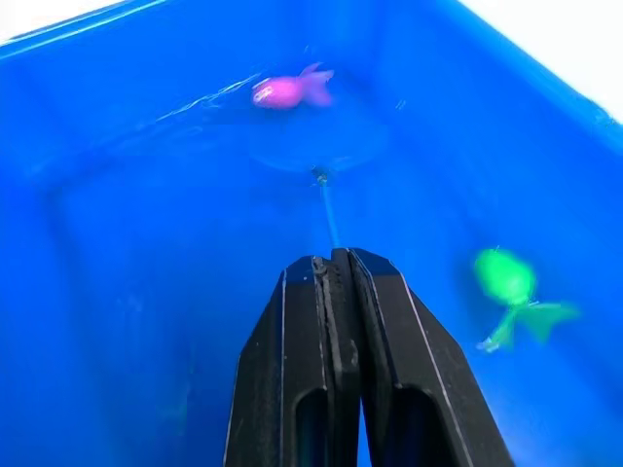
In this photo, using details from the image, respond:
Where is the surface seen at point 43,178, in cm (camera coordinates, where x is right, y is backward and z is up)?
(-12.1, -17.2, 2.4)

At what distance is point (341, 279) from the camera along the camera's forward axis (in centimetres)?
7.9

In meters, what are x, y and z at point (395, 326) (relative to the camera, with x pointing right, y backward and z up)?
(0.014, -0.063, -0.016)

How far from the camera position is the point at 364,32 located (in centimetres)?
17.1

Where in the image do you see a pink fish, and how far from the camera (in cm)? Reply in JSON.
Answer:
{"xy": [289, 90], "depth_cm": 17.8}

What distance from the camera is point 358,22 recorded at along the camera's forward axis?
0.556ft

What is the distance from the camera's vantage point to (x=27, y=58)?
0.140 metres

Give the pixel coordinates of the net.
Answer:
[329, 209]

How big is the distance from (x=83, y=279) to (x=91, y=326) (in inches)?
0.82

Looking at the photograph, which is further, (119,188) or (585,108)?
(119,188)

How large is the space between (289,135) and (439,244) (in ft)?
0.270

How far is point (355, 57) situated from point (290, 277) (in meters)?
0.143

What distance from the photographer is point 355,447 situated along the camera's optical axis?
0.065m

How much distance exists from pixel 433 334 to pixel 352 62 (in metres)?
0.156

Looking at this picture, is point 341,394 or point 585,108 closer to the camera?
point 341,394

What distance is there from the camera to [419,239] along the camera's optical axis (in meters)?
0.152

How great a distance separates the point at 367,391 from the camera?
66mm

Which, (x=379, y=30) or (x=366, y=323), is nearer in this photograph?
(x=366, y=323)

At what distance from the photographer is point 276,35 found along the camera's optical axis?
177 mm
